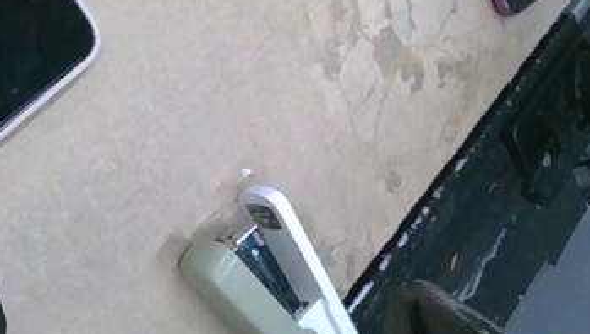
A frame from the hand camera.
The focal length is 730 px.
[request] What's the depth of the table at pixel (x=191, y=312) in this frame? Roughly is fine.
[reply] 13 inches
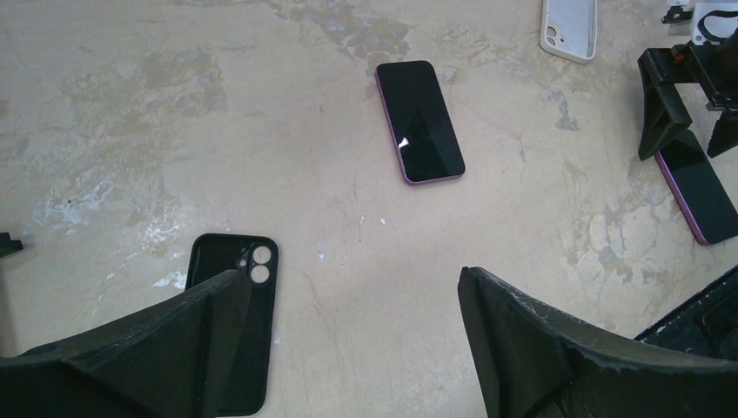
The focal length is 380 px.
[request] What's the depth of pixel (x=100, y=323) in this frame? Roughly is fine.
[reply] 12 inches
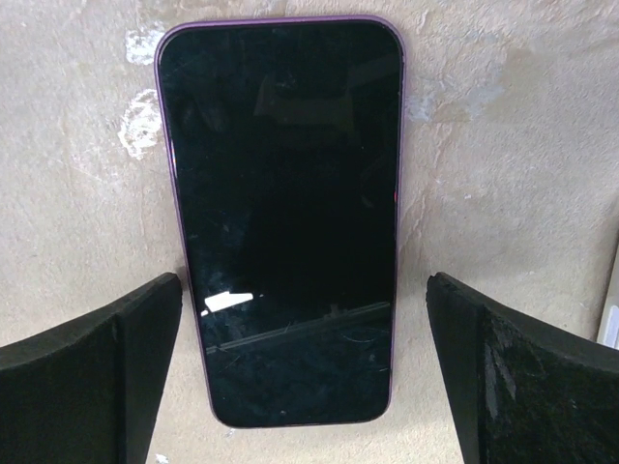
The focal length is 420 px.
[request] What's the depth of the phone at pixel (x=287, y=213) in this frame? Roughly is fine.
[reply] 5 inches
